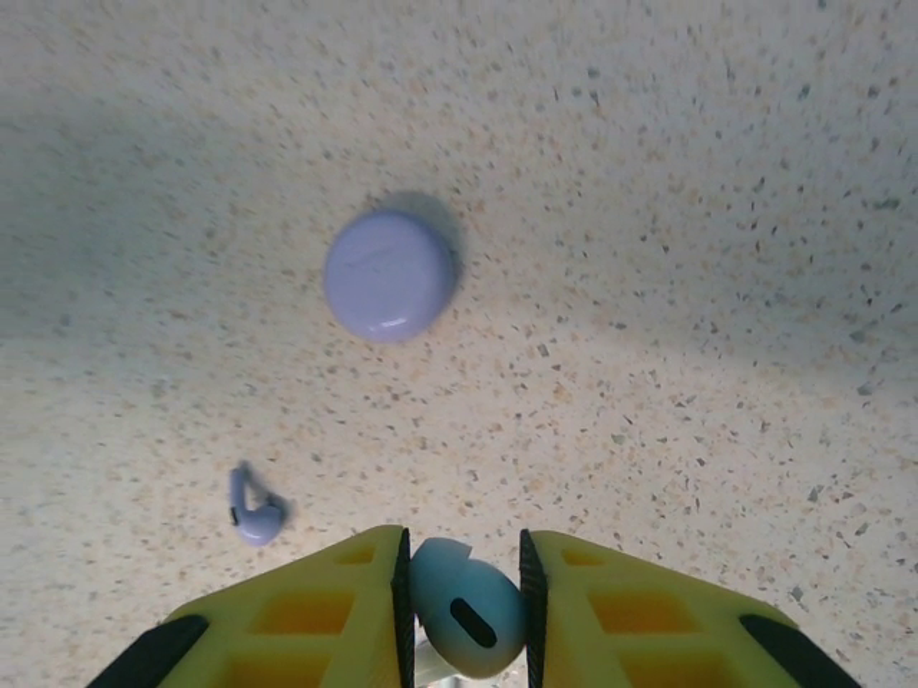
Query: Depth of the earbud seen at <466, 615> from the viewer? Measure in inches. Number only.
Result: 3.1
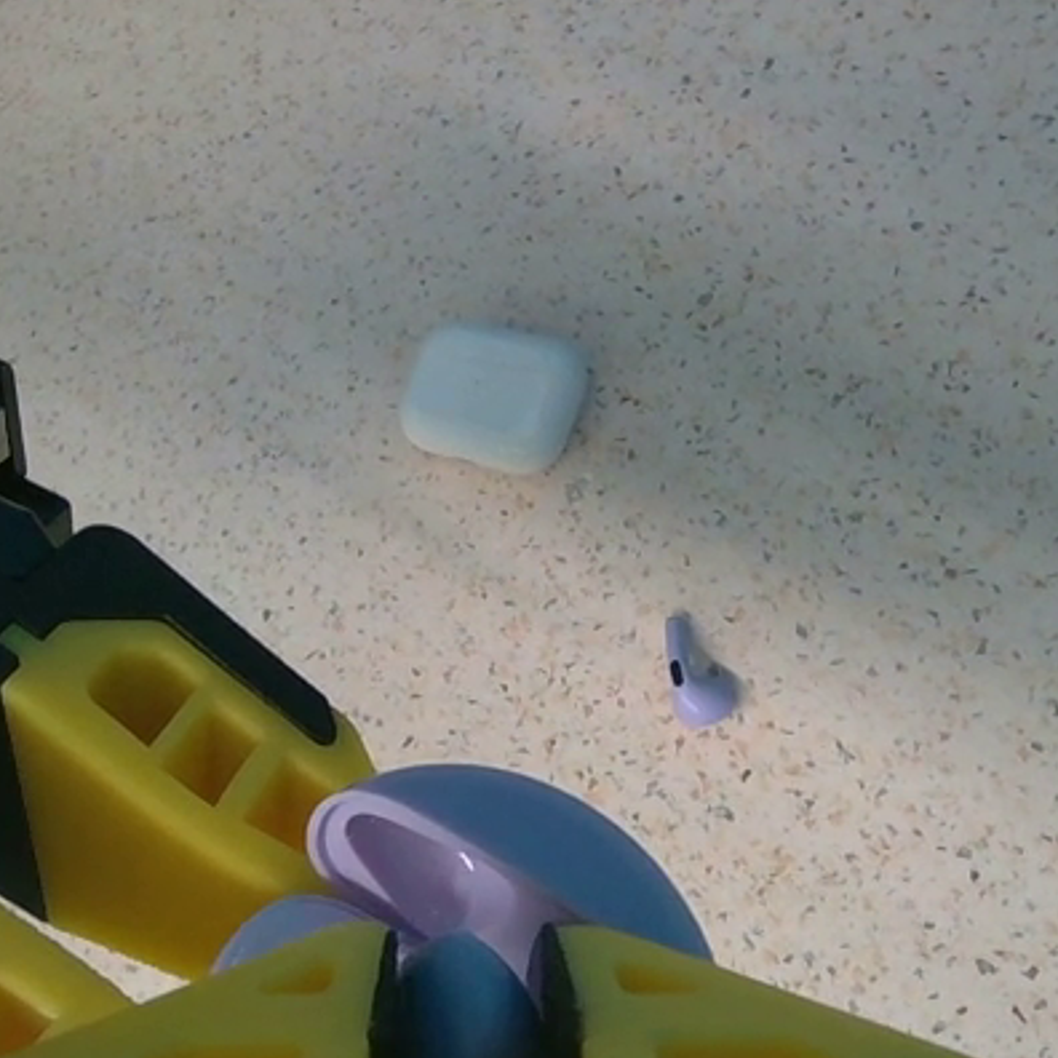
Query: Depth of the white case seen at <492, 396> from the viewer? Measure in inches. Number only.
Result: 12.8
